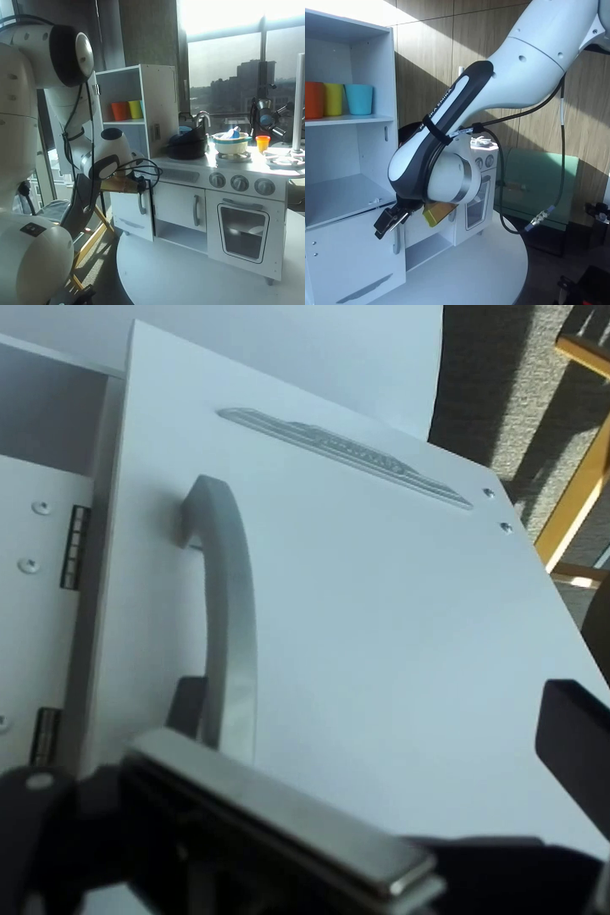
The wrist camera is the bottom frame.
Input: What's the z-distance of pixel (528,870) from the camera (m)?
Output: 0.08 meters
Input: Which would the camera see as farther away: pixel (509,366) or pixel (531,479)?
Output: pixel (531,479)
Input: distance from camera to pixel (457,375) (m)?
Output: 1.28 meters
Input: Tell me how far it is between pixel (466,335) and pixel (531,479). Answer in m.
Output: 0.44 meters
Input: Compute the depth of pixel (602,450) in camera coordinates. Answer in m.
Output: 1.27 meters
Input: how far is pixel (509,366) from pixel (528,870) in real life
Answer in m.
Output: 1.36 meters
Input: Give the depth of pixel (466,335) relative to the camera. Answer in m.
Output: 1.22 meters
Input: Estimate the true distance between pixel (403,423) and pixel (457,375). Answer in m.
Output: 0.91 meters
